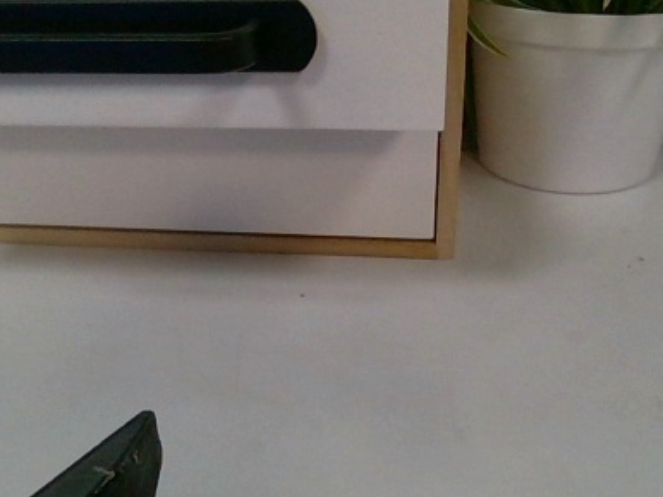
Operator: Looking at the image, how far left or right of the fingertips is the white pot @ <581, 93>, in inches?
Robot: Estimate: 5.3 inches right.
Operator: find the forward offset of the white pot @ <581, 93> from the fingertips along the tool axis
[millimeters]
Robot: About 391 millimeters along the axis.
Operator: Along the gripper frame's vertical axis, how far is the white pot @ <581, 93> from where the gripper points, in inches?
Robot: The gripper should go 2.2 inches down.
